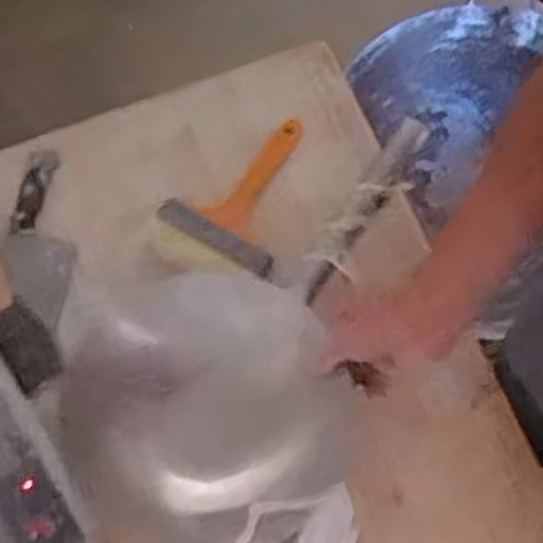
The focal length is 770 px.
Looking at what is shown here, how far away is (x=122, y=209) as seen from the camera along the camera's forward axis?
0.83 meters

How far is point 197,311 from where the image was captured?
2.260ft

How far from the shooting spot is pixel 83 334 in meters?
0.70

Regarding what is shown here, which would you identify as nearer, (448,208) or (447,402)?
(447,402)

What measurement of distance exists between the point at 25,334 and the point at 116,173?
19.0 cm

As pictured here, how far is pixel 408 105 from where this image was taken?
1.18 meters

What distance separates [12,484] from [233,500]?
0.678ft

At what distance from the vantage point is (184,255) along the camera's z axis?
79.5cm

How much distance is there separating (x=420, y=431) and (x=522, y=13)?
2.209 ft

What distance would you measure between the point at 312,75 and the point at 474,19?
392mm

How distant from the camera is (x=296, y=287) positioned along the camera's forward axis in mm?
702

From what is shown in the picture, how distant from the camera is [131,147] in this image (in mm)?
832

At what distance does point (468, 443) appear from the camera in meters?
0.75

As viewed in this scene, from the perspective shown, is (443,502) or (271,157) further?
(271,157)

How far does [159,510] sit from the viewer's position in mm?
612

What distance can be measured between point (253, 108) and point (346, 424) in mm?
354

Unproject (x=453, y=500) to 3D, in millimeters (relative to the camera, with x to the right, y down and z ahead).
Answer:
(175, 218, 741)

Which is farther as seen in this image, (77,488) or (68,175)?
(68,175)

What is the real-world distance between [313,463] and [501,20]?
766 mm

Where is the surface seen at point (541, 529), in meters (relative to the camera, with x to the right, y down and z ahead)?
(0.253, 0.241, 0.723)

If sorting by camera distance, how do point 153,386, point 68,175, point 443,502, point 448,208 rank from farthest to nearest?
point 448,208, point 68,175, point 443,502, point 153,386

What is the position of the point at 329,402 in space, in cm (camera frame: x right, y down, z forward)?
(5.5, 12.2, 72.7)

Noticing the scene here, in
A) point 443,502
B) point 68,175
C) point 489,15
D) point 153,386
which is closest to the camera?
point 153,386
